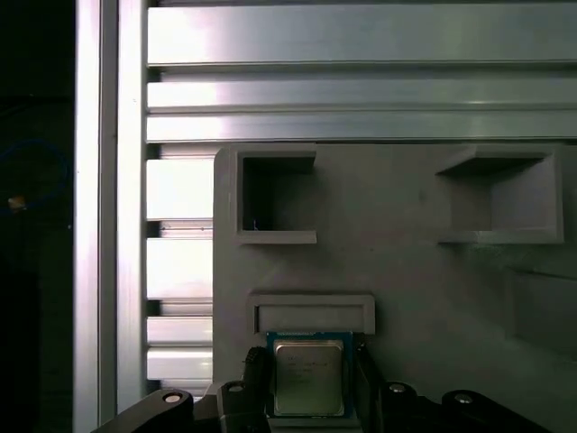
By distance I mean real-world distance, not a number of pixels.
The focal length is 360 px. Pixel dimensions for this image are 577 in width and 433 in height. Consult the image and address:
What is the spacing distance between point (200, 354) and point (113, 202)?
0.296 feet

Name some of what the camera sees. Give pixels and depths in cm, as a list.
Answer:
- cpu (308, 380): 14.5 cm
- grey plastic block tray (406, 262): 17.2 cm

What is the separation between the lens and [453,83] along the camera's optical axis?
0.182m

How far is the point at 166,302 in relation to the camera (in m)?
0.182

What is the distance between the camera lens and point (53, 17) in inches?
41.60

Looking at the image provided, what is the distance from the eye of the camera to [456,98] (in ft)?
0.598

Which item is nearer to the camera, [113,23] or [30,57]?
[113,23]

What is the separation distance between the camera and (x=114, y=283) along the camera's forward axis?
0.598 ft

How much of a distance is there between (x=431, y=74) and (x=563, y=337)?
135 mm

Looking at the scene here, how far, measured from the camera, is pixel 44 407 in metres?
1.017

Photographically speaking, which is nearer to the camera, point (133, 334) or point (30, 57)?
point (133, 334)

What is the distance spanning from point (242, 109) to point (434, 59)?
10.3 cm

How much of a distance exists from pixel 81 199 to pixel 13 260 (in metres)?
1.109

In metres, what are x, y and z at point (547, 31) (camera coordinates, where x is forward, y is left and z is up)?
(0.183, -0.134, 0.098)

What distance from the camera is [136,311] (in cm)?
18.0

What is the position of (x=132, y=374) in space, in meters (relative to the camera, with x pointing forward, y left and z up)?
(0.179, 0.079, -0.078)

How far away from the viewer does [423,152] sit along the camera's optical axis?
0.574ft

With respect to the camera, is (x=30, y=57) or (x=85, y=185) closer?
(x=85, y=185)
